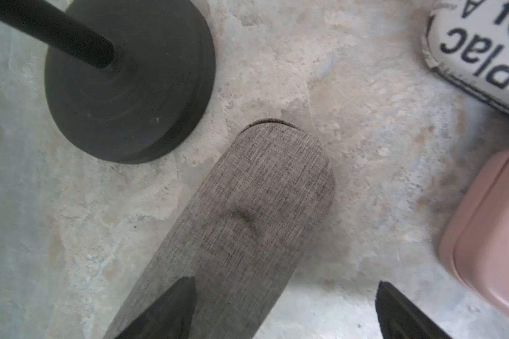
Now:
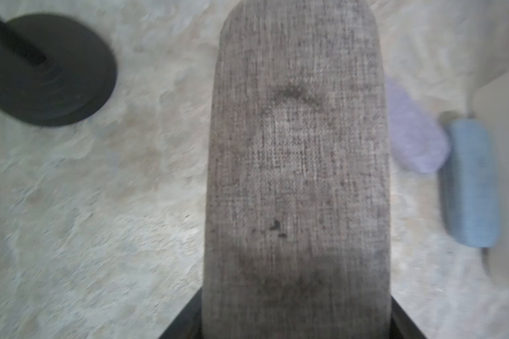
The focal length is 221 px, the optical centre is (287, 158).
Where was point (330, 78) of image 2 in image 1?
moved
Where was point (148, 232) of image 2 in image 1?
out of view
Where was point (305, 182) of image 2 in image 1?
moved
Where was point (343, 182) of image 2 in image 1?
moved
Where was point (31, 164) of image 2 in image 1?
[107, 219]
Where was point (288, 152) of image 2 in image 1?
moved
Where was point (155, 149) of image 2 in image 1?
hidden
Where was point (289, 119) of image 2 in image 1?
moved
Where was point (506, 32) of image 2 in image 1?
out of view
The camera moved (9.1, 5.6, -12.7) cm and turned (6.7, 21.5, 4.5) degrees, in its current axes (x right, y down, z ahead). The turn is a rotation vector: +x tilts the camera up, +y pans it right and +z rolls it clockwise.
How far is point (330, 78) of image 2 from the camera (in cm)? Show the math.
Match in image 1: it moved, so can't triangulate
Depth by eye ≈ 6.7 cm
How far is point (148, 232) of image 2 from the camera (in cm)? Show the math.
Match in image 1: out of view, so can't triangulate
Depth by eye ≈ 22.1 cm
